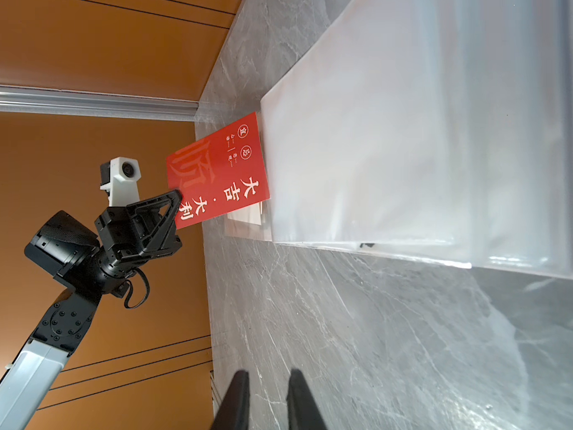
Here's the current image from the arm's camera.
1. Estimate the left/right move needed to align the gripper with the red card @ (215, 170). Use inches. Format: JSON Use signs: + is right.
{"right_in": -2.5}
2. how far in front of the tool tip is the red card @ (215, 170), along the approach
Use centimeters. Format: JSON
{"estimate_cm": 26.5}
